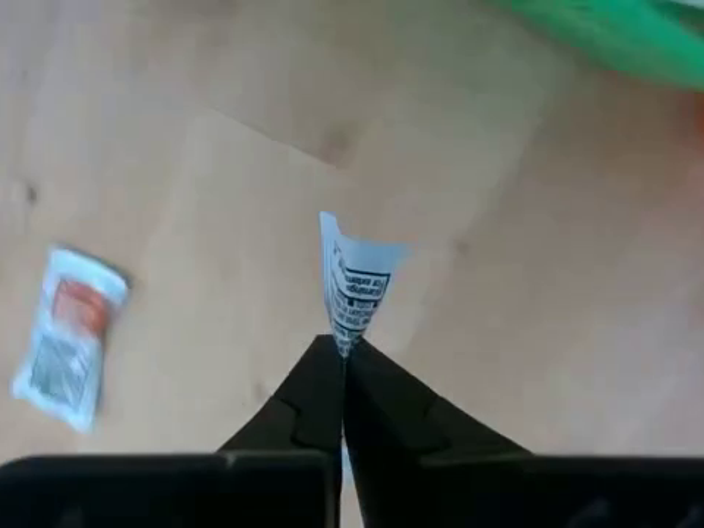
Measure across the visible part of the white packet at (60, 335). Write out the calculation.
Real size: about 2.3 cm
Opposite edges: (34, 328), (102, 348)
Size in the image = sqrt((102 - 34)^2 + (348 - 328)^2) = 71 px
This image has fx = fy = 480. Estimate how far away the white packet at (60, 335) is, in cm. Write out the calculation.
Distance from the camera = focal length * real size / size in the image = 480 * 2.3 / 71 = 15.5 cm
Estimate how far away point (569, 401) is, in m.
0.17
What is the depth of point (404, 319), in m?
0.16
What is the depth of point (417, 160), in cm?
14.2
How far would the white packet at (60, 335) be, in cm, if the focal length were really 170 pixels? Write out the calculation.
Distance from the camera = focal length * real size / size in the image = 170 * 2.3 / 71 = 5.5 cm
